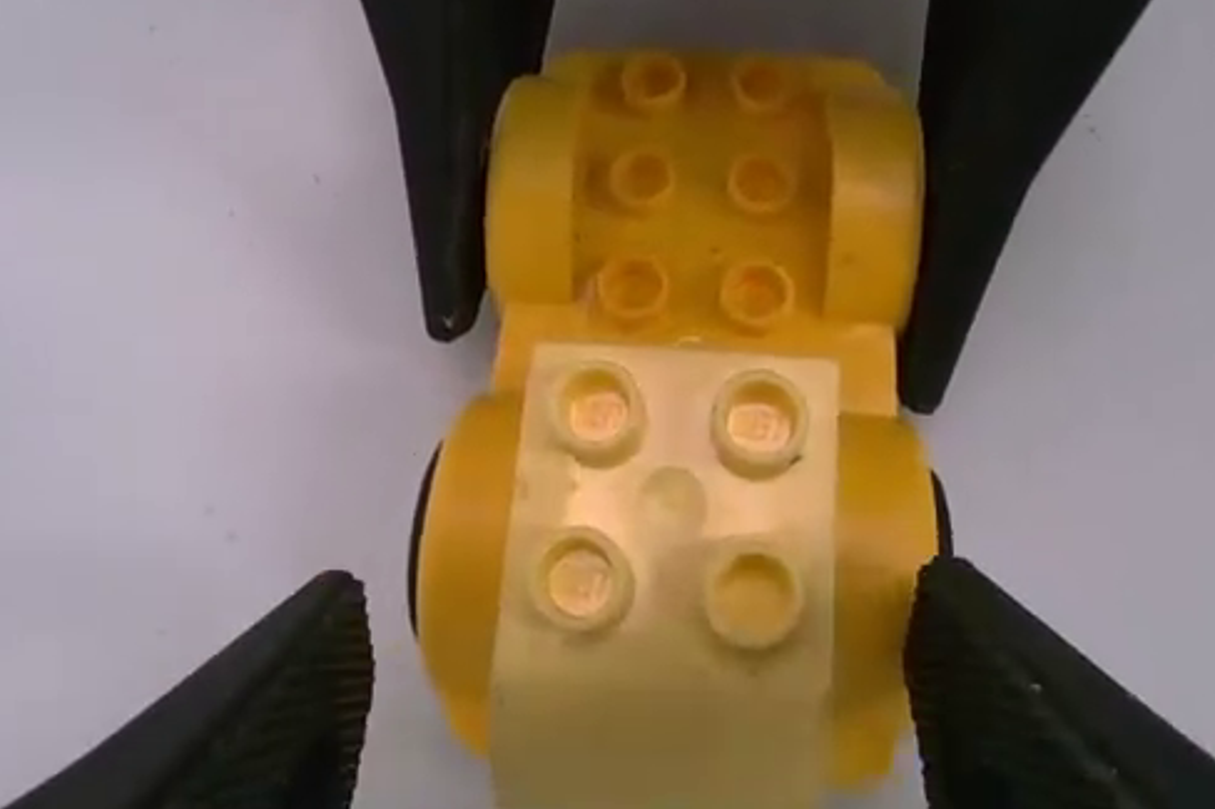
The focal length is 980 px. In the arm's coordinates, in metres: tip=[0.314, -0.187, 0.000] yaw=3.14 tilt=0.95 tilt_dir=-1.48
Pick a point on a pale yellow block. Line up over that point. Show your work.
Pale yellow block: pixel (668, 728)
Going straight down, the gripper lands at: (641, 618)
Error right in the picture: about 0.003 m
Error up in the picture: about -0.010 m
Picture right, in the arm's axes = (cos(yaw), sin(yaw)) = (cos(3.14), sin(3.14)) = (-1.000, 0.002)
Picture up, in the arm's axes = (-sin(yaw), cos(yaw)) = (-0.002, -1.000)
Move = error right * picture right + error up * picture up = 0.003 * (-1.000, 0.002) + (-0.010) * (-0.002, -1.000) = (-0.003, 0.010) m
New position = tip + move = (0.314, -0.187) + (-0.003, 0.010) = (0.311, -0.177) m
Distance to move = sqrt((-0.003)^2 + 0.010^2) = 0.010 m
Lined up before the move (within 0.02 m)? 0.010 < 0.02, so yes
